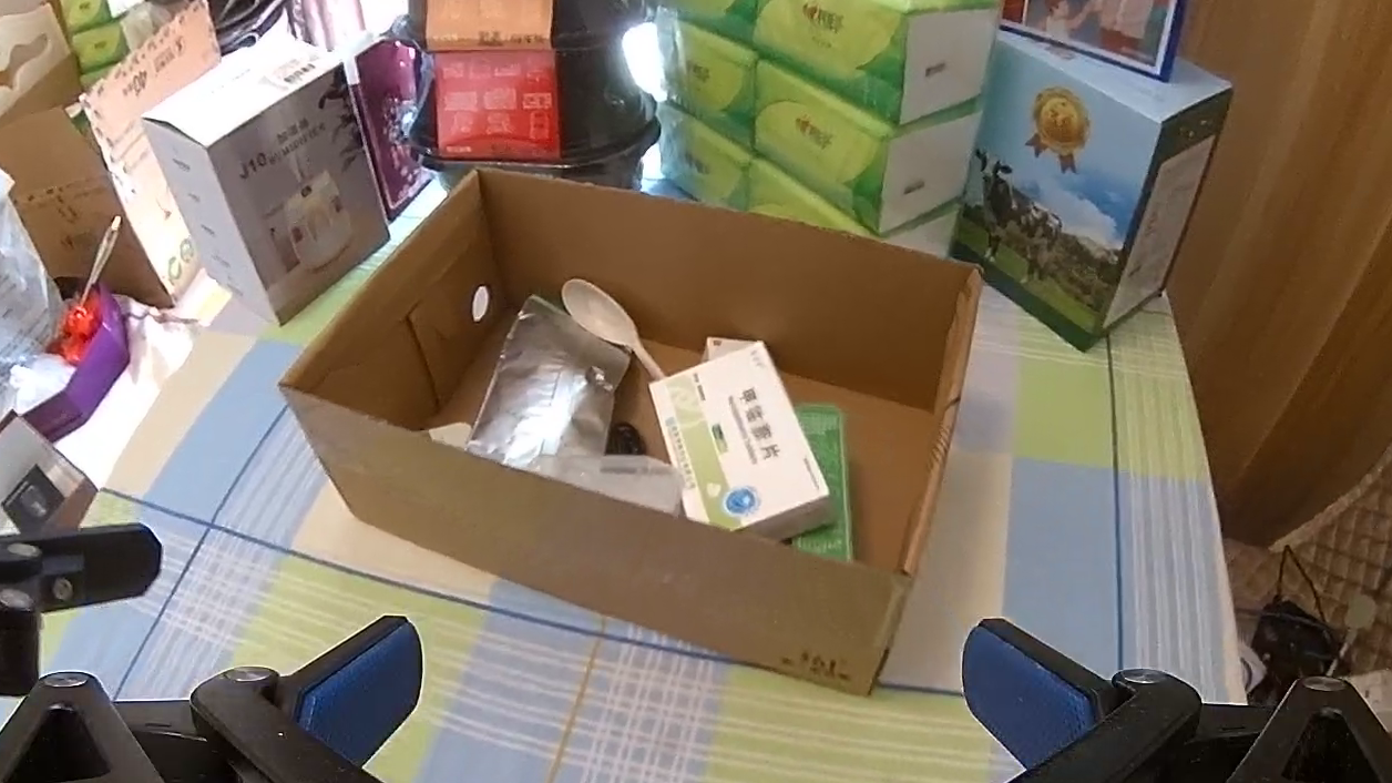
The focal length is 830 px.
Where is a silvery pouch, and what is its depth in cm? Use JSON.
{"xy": [550, 396], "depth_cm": 49.1}
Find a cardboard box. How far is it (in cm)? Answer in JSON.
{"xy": [863, 326], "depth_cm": 50.1}
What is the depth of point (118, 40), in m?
1.052
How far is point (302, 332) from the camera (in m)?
0.609
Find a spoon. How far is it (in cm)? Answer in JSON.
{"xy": [593, 306], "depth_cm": 55.9}
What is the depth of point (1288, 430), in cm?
79.3
